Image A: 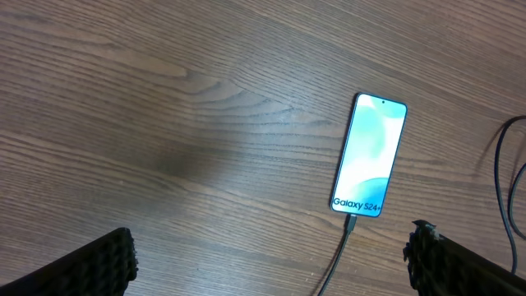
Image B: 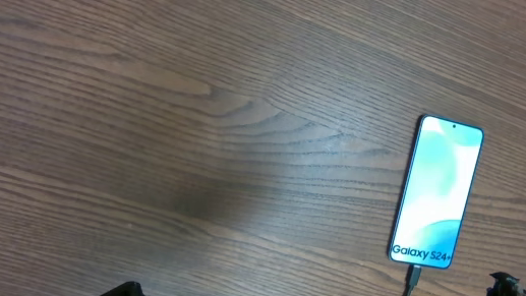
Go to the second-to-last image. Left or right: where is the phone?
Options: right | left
right
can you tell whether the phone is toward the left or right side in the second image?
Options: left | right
right
